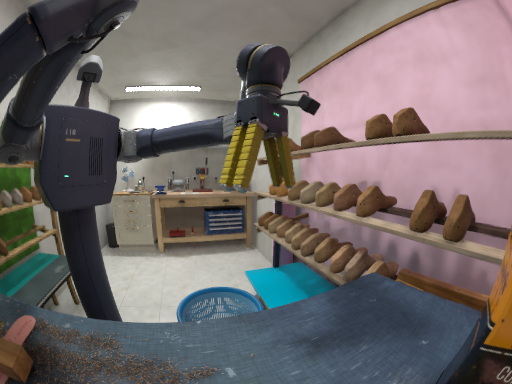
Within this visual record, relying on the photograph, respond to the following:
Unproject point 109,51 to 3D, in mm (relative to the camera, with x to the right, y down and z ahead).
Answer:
(-1548, -1484, 1240)

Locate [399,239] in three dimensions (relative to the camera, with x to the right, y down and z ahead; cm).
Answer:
(76.9, 25.5, 82.0)

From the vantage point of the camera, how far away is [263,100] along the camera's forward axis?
278mm

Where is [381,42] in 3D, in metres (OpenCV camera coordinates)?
(0.770, -0.918, 0.759)

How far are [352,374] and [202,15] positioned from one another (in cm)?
203.5

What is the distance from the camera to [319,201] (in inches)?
31.57

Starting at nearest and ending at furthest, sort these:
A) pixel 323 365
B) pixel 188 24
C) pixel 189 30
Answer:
pixel 323 365, pixel 188 24, pixel 189 30

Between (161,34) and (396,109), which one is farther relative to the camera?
(161,34)

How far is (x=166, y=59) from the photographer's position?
5.561 feet

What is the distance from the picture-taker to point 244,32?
1.367 m

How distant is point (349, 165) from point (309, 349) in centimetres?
117.2

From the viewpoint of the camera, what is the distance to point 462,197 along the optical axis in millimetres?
292

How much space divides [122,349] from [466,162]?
1209mm

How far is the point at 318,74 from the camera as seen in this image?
139.5 centimetres

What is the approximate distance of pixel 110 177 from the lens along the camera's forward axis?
530mm

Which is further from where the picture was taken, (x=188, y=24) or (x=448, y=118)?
(x=188, y=24)

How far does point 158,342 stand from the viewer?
0.232 metres

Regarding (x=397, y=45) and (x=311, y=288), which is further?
(x=311, y=288)

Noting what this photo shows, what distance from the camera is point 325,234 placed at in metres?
1.046

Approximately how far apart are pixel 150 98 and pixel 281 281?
11.010ft

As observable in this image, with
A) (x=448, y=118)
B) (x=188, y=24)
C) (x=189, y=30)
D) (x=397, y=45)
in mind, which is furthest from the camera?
(x=189, y=30)

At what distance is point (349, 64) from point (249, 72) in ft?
4.025

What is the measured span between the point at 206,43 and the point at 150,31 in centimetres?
58.7
